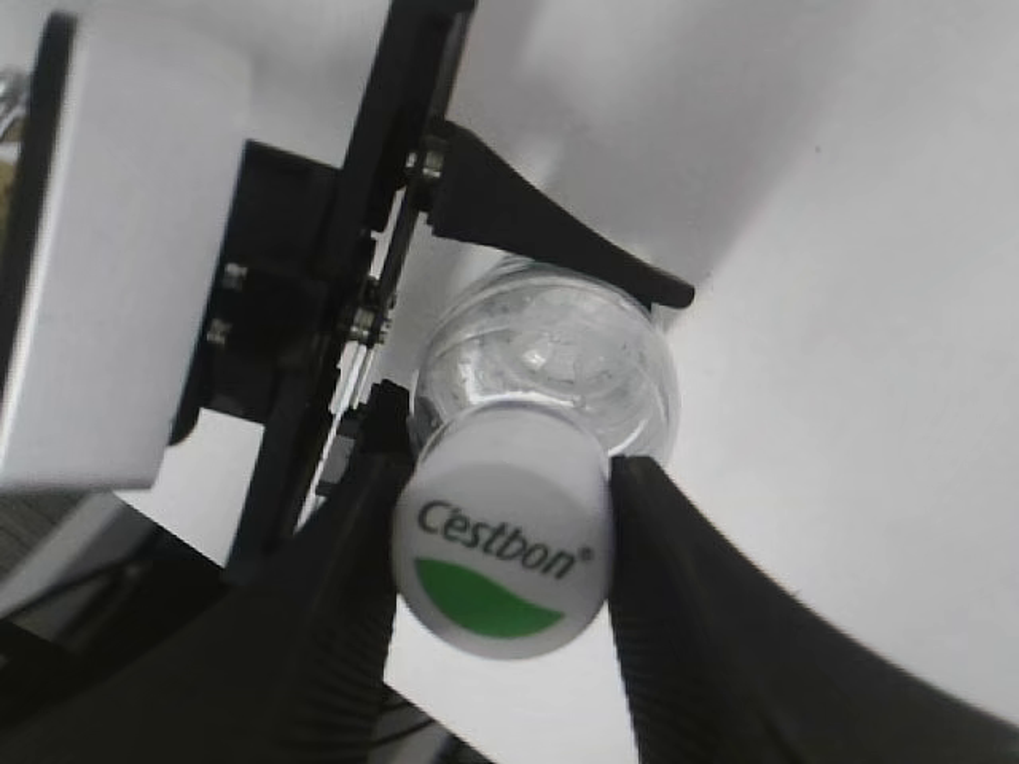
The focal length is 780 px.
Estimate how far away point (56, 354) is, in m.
0.104
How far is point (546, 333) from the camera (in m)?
0.159
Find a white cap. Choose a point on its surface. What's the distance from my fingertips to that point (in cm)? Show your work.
Where the fingertips would meet: pixel (505, 516), depth ~ 12.1 cm
White cap: pixel (503, 508), depth ~ 10.4 cm
Ahead = object depth - fingertip depth = 10.4 - 12.1 = -1.7 cm
Right of the fingertips ~ 0.0 cm
Down from the fingertips ~ -0.5 cm
Distance = sqrt(ahead**2 + right**2 + down**2) = sqrt((-1.7)**2 + 0.0**2 + (-0.5)**2) = 1.8 cm
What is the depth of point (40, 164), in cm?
9.9
